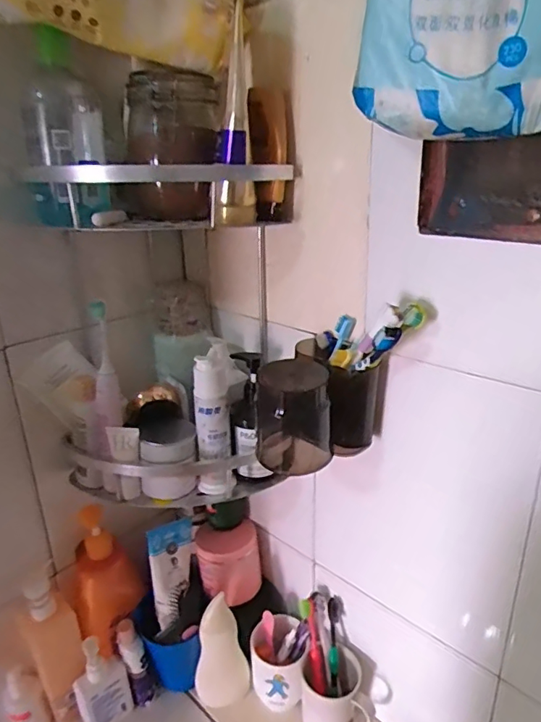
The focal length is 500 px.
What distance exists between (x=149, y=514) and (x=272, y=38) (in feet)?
2.063

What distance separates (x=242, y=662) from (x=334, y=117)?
705 mm

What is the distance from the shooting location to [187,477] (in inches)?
23.56

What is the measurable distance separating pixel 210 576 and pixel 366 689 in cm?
25.8

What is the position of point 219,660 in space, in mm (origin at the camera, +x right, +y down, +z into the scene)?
(-71, 420, 703)

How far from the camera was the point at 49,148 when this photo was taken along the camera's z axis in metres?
0.443

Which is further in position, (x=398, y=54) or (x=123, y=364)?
(x=123, y=364)

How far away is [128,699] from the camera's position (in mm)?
688

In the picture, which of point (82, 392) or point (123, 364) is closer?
point (82, 392)

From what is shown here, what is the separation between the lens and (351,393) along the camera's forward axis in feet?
1.655

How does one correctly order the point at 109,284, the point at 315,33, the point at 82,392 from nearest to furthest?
1. the point at 315,33
2. the point at 82,392
3. the point at 109,284

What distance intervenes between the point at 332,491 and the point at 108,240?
1.458ft

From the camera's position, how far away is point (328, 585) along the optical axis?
2.275 ft

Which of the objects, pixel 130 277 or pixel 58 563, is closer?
pixel 58 563

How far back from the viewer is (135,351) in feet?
2.199

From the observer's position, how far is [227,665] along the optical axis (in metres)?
0.707

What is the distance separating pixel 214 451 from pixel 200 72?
0.396 meters

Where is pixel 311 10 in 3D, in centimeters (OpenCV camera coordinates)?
(3.5, -29.9, 43.1)

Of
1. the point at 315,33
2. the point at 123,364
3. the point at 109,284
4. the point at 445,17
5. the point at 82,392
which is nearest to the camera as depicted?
the point at 445,17

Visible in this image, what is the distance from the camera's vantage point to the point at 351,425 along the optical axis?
20.52 inches

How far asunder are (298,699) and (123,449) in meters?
0.431

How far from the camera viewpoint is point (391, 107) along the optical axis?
360 mm

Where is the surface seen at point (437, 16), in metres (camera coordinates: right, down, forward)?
(0.106, -0.219, 0.321)
